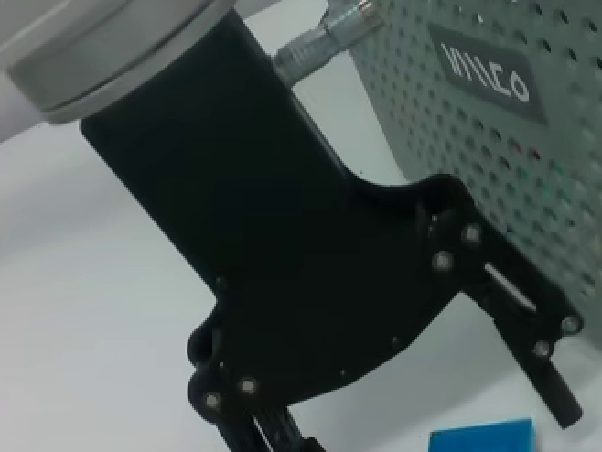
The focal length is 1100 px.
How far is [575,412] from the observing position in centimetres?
32.1

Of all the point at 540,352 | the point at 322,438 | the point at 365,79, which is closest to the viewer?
the point at 540,352

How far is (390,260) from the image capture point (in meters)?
0.274

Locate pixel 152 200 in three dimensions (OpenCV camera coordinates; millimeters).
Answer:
(-34, -6, 259)

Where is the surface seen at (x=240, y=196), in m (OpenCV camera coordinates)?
(-0.014, -0.007, 0.261)

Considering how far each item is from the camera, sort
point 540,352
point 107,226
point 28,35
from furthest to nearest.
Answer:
point 107,226
point 540,352
point 28,35

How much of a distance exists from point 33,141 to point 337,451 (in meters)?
0.365

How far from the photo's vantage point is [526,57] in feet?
0.910

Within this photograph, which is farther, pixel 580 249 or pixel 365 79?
pixel 365 79

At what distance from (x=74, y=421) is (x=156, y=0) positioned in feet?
0.793

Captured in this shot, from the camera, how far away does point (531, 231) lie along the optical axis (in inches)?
13.34

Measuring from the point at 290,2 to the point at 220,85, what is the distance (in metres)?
0.457

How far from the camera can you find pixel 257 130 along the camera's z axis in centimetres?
25.2

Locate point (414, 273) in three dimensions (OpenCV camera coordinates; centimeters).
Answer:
(2.8, 1.2, 27.7)

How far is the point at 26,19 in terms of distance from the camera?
0.210m

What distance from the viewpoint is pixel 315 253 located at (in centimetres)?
27.0

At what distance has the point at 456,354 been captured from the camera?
0.375 m

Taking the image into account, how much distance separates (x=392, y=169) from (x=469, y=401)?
0.502 feet

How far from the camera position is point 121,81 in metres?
0.234

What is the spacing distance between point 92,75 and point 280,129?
45mm

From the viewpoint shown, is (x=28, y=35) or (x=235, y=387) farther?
(x=235, y=387)

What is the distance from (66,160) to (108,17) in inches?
16.21
